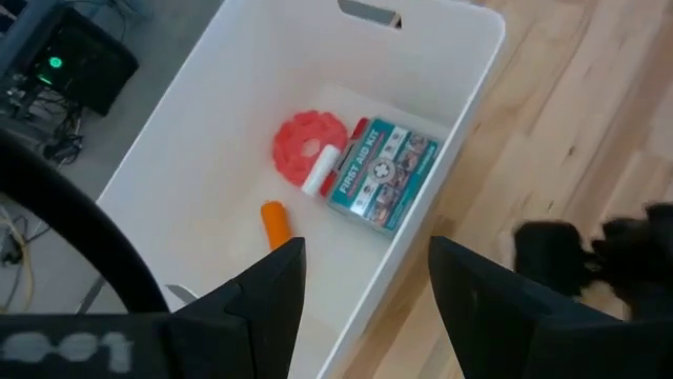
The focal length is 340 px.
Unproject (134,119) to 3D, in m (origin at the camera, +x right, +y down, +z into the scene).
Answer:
(-1.350, -0.483, 2.224)

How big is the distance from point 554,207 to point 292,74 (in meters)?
0.405

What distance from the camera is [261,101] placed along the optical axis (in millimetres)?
493

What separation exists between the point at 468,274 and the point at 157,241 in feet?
1.390

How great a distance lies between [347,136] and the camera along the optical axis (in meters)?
0.498

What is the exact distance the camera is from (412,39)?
1.212 ft

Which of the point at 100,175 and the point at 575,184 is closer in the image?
the point at 575,184

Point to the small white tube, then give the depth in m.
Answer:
[320,172], 0.479 m

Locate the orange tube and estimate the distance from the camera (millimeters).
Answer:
(274, 223), 499 millimeters

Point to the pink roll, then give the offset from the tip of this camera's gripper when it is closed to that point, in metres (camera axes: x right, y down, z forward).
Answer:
[305, 142], offset (-0.060, -0.094, 0.403)

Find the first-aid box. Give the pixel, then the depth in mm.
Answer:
(381, 173), 453 mm

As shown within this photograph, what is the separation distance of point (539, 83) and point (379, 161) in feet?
0.838

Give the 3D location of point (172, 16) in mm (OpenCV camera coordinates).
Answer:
(-1206, -1281, 2449)

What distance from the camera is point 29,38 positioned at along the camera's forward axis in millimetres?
1982

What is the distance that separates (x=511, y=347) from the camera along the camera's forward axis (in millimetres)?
64

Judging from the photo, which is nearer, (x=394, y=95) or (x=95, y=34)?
(x=394, y=95)

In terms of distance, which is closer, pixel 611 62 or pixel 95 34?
pixel 611 62

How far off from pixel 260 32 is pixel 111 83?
96.38 inches

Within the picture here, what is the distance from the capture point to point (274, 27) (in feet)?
1.481

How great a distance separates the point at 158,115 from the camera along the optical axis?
37.4cm

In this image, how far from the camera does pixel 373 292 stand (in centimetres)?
28.0
